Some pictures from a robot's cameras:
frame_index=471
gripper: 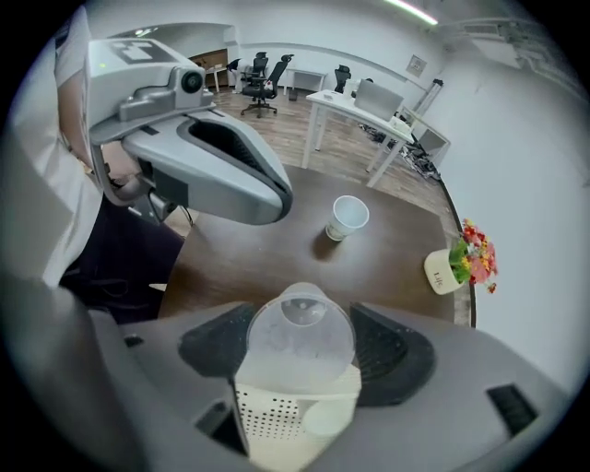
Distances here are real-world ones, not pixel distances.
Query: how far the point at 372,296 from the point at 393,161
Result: about 255.6 centimetres
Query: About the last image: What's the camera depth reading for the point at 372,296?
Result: about 27.7 centimetres
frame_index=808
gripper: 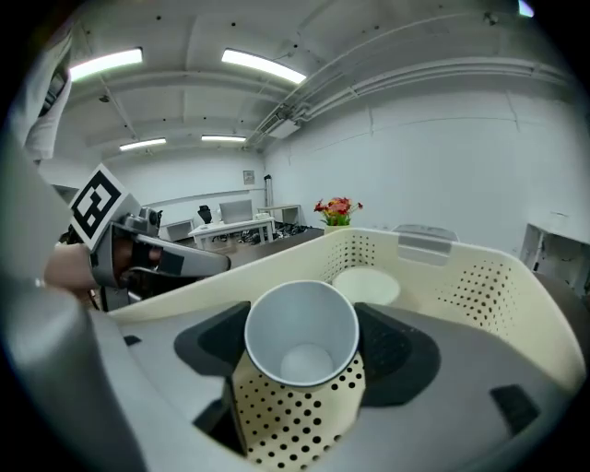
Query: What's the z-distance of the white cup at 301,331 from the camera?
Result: about 10.5 centimetres
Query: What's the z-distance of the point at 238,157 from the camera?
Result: about 443.3 centimetres
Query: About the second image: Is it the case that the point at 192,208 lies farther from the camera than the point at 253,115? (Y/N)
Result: Y
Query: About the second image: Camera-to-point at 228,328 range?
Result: about 6.2 centimetres
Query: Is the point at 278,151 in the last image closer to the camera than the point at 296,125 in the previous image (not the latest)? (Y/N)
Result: N
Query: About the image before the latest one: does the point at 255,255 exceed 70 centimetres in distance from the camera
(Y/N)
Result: N
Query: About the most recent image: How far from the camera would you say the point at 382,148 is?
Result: about 203.0 centimetres
